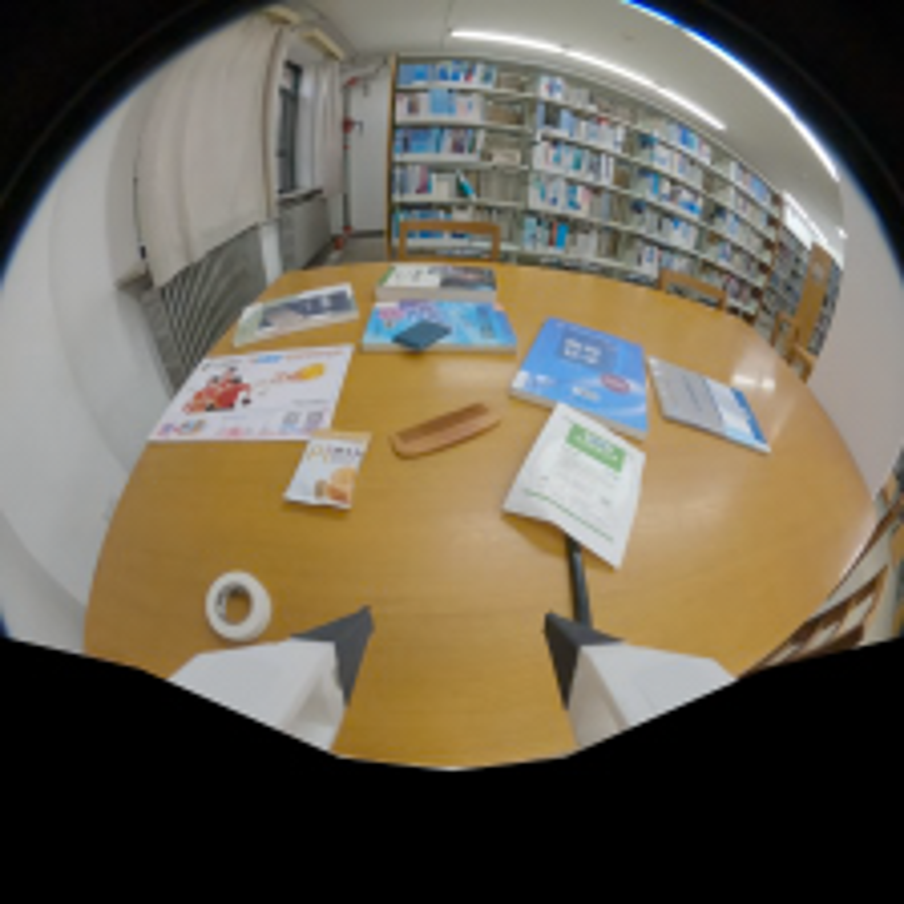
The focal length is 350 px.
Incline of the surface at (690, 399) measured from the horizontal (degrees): 0
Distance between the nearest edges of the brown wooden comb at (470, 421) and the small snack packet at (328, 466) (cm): 2.9
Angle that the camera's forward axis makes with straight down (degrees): 44
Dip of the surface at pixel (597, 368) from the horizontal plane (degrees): 0
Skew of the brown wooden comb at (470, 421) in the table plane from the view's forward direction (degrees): 57
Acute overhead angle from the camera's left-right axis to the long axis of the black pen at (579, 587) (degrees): 89
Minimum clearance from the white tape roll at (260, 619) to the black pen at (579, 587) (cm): 26.4
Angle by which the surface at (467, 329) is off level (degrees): 1
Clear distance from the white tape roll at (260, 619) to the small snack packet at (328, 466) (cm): 9.5
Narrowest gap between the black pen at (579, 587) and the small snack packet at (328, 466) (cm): 21.3
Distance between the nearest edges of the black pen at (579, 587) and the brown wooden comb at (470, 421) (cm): 16.0
